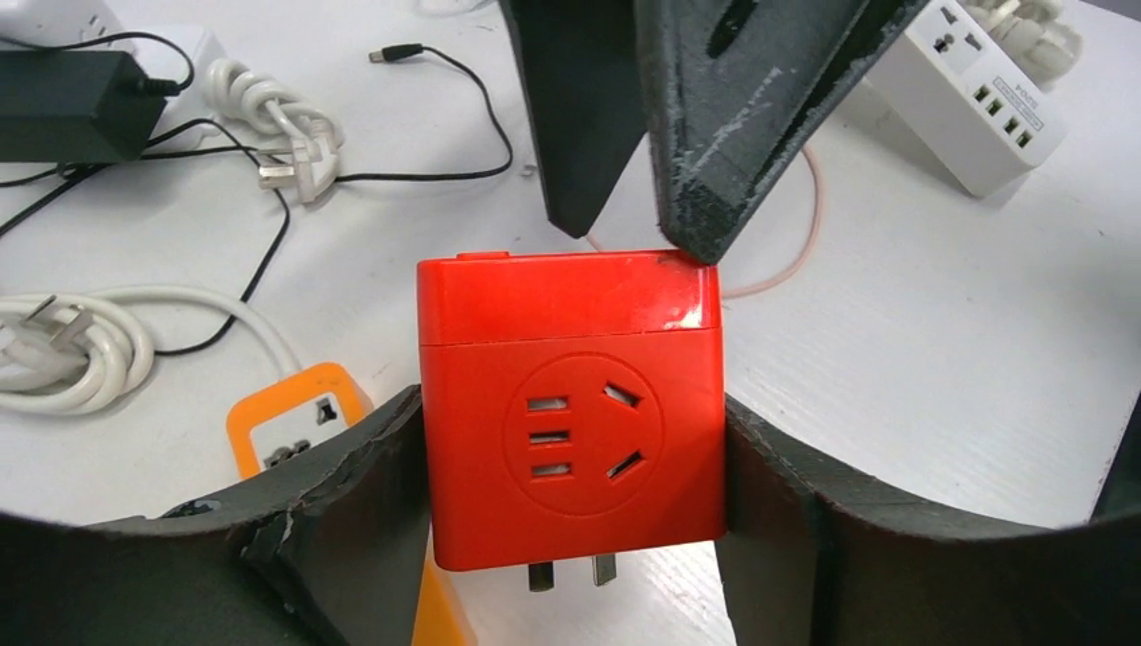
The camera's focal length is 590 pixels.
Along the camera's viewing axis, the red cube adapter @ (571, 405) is 11.3 cm out.
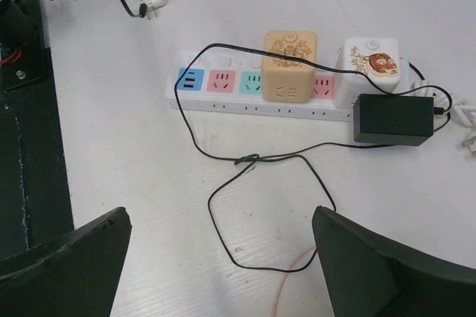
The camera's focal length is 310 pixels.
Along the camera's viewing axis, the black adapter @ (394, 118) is 32.0 cm out.
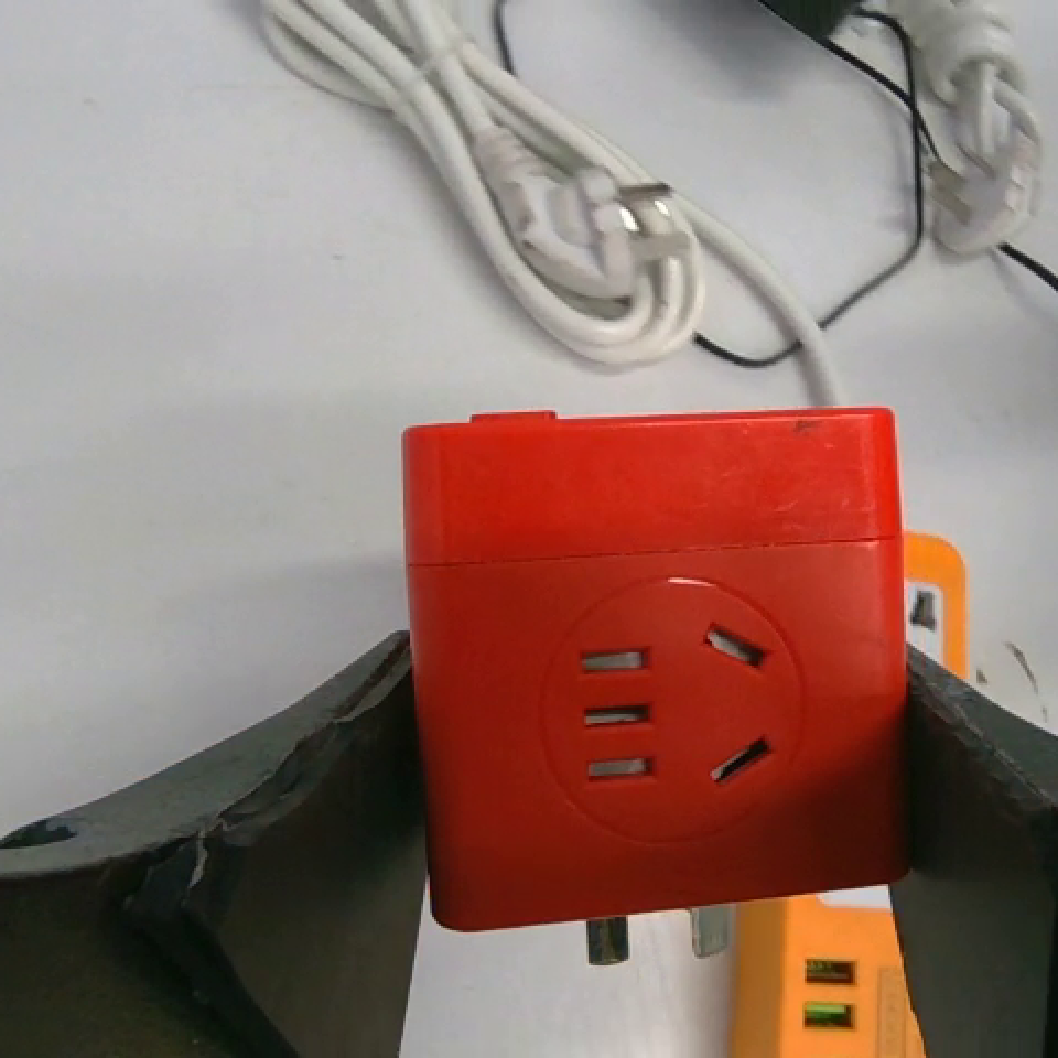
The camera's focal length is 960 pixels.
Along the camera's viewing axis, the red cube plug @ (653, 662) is 11.2 cm out.
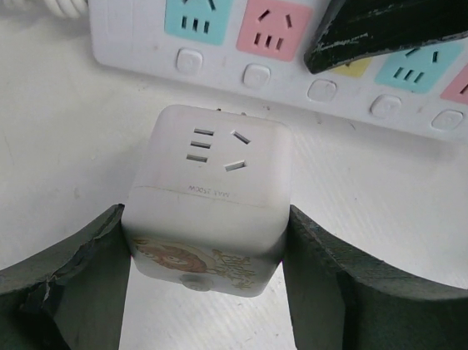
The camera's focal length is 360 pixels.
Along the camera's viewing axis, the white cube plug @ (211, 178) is 13.4 cm out.
